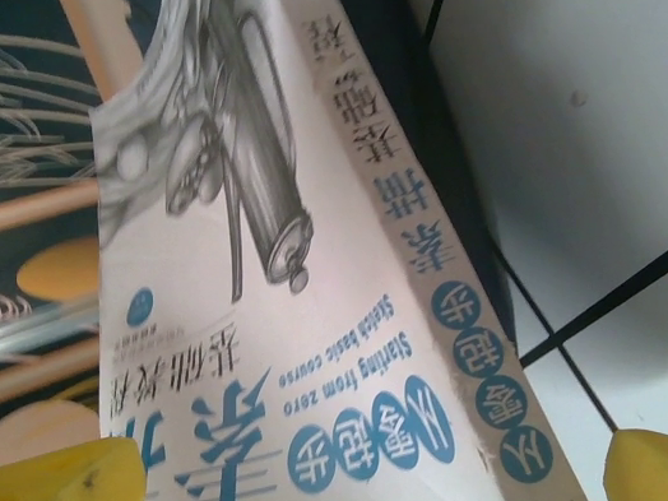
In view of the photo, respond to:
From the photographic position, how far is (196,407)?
0.583 ft

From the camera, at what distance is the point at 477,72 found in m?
0.147

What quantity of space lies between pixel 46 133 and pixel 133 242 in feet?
1.292

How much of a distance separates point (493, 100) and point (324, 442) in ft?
0.354

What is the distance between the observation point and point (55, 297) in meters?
0.806

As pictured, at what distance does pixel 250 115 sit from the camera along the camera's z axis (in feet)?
0.541

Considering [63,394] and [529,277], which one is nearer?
[529,277]

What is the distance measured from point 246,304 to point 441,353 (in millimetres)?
92

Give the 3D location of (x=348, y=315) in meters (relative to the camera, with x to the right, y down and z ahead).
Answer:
(0.004, 0.017, 0.130)

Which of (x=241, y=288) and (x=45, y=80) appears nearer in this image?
(x=241, y=288)

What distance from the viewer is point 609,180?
0.115 metres

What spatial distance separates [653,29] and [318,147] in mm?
76

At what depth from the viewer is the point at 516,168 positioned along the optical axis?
0.476 ft

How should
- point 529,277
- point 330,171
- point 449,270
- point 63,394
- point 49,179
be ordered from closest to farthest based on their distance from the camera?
point 449,270 → point 330,171 → point 529,277 → point 49,179 → point 63,394

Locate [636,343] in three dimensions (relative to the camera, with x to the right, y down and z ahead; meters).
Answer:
(0.077, 0.024, 0.123)

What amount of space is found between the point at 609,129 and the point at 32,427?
0.881 meters

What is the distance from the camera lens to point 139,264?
0.232m

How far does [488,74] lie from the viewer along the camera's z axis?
5.64 inches

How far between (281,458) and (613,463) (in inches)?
3.62

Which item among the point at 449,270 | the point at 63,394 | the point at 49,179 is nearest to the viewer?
the point at 449,270

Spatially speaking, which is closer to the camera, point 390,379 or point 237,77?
point 390,379

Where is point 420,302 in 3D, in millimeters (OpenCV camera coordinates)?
(18, 11, 103)

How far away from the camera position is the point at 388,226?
111 mm
